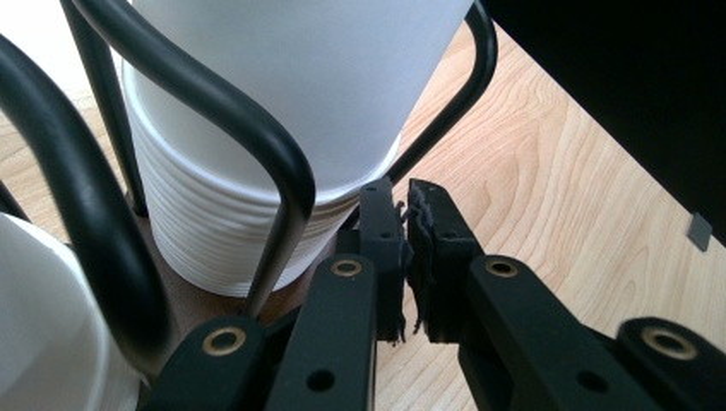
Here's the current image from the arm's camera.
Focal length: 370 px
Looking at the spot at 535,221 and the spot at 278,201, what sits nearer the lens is the spot at 278,201.
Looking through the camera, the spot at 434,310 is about 8 centimeters away.
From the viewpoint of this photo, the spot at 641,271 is 29 centimeters away.
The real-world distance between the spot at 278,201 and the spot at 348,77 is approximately 3 centimeters.
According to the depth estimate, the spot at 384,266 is 8 centimeters from the camera.
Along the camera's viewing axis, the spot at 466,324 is 8 centimeters out.
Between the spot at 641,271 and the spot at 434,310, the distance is 29 centimeters.
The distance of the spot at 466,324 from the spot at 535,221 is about 21 centimeters.
